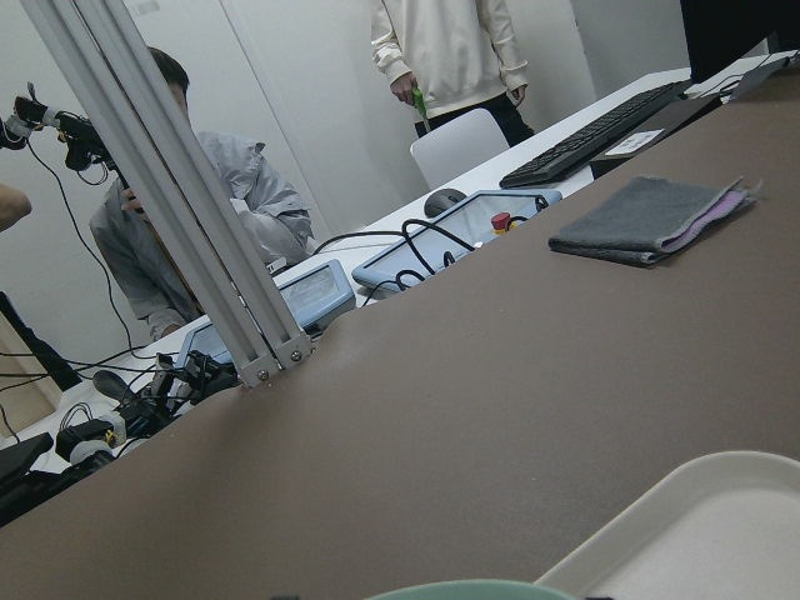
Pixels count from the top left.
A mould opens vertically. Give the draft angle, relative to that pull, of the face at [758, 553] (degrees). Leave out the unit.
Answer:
89
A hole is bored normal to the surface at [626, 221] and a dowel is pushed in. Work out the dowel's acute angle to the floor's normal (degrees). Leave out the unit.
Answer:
1
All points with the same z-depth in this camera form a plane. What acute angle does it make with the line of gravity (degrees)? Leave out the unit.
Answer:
22
